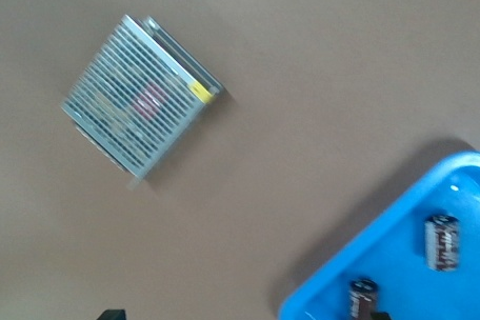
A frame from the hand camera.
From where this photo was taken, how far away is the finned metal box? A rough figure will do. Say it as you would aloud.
thirty-seven centimetres
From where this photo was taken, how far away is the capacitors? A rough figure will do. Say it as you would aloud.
thirty-seven centimetres
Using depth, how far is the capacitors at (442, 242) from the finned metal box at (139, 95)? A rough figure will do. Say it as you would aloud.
thirty-one centimetres
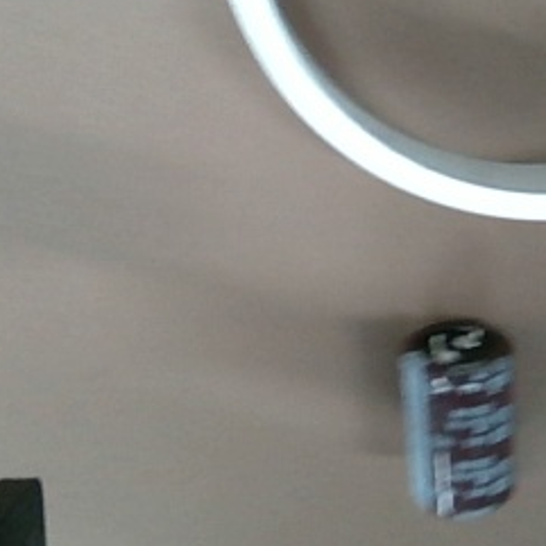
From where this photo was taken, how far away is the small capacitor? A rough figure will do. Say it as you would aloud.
twenty-three centimetres
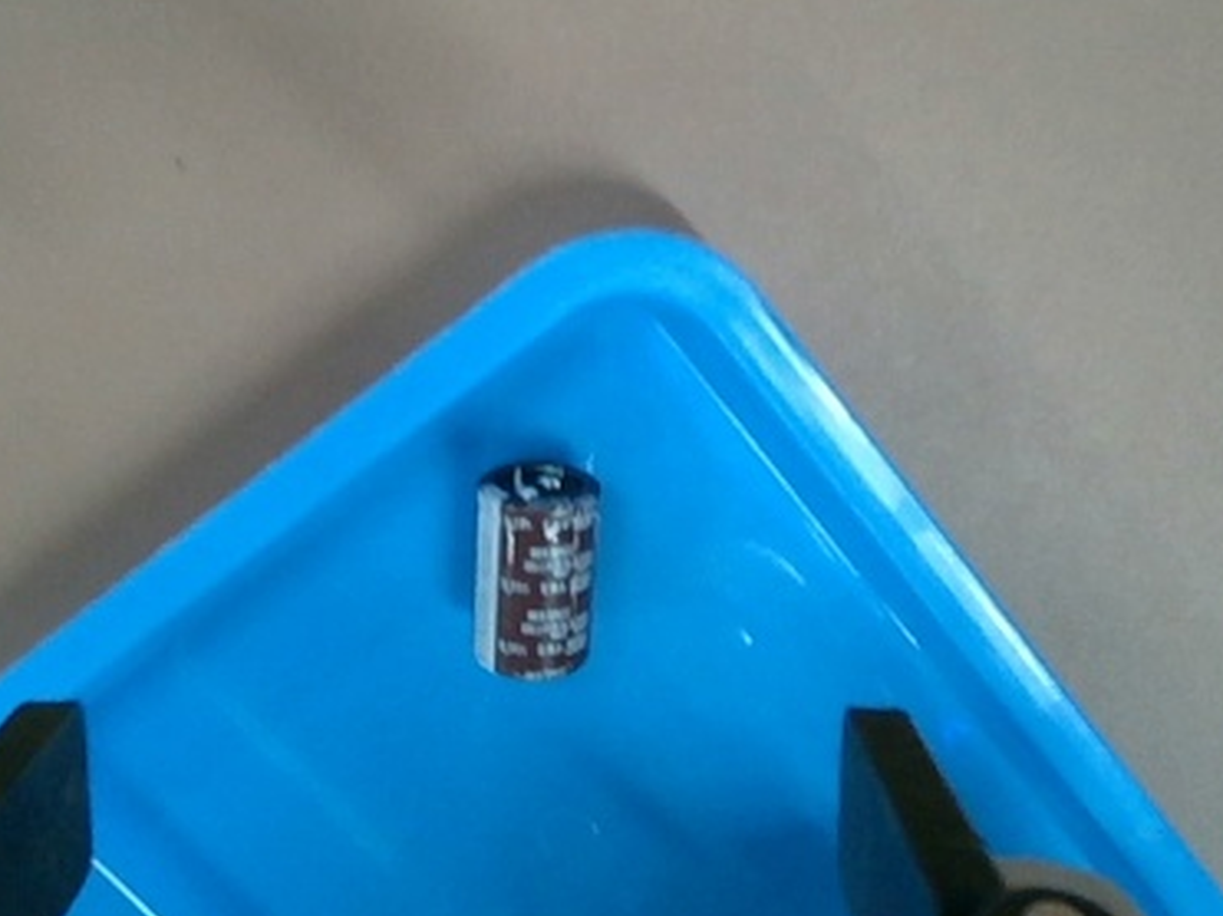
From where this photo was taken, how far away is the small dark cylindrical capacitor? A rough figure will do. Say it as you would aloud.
thirty centimetres
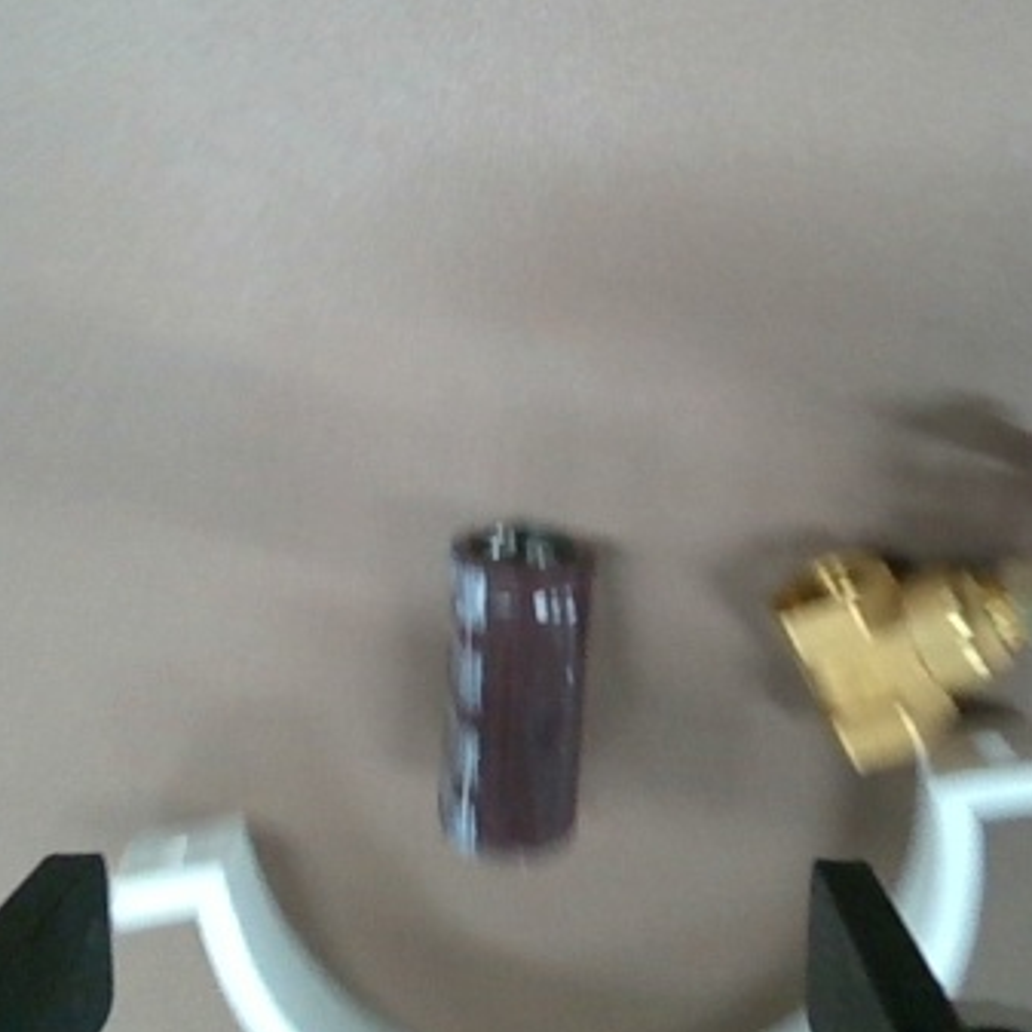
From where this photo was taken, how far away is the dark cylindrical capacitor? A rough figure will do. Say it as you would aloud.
twenty-three centimetres
